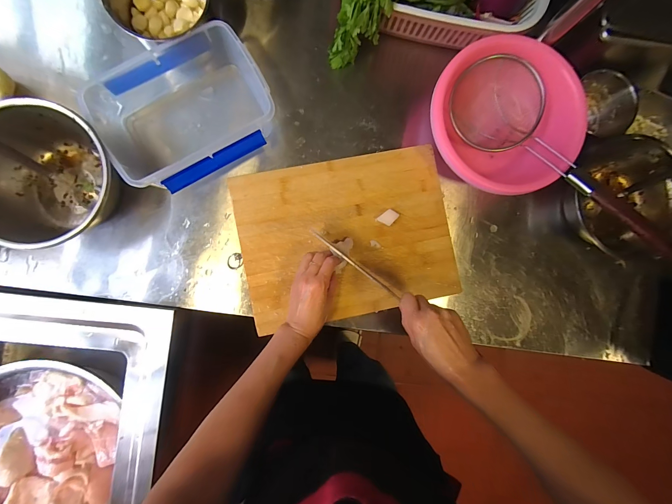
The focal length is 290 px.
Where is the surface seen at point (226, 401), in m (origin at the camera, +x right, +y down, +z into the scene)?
(-0.136, 0.186, 0.363)

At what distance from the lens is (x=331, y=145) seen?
543 millimetres

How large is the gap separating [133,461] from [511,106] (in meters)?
0.92

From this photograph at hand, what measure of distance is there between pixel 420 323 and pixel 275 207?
303 mm

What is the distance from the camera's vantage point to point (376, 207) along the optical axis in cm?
52.5

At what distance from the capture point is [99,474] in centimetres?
60.4

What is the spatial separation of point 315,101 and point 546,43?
398mm

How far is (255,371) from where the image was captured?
0.39 m

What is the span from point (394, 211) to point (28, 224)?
0.59 m

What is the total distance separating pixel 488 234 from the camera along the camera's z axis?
0.56 metres

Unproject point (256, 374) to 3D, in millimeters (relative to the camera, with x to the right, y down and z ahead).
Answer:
(-106, 163, 390)

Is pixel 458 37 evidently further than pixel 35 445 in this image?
No

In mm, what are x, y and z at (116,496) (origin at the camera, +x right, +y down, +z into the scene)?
(-356, 398, 475)

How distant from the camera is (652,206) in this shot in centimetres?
56.7

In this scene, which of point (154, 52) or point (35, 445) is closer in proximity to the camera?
point (154, 52)

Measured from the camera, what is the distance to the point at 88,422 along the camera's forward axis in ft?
1.95

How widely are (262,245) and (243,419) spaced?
0.26 m

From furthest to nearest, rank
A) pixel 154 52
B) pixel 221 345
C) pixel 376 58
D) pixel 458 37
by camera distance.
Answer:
pixel 221 345
pixel 376 58
pixel 458 37
pixel 154 52

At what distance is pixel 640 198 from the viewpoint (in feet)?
1.88

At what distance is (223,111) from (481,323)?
61.2 centimetres

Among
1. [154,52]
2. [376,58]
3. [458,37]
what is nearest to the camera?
[154,52]

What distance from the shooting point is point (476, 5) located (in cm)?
48.2
